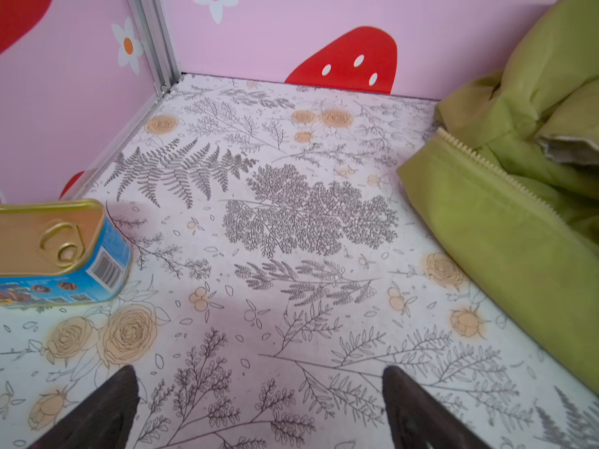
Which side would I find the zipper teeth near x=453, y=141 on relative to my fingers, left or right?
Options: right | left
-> right
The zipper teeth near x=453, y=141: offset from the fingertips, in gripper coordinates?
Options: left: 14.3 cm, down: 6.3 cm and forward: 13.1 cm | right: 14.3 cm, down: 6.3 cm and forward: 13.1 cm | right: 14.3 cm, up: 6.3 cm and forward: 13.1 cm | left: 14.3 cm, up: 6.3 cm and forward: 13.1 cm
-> right: 14.3 cm, up: 6.3 cm and forward: 13.1 cm
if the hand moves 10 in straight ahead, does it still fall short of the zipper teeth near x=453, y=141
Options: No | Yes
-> No
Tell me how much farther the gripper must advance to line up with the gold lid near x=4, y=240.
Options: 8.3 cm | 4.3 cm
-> 8.3 cm
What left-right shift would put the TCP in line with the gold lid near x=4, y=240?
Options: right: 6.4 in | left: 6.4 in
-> left: 6.4 in
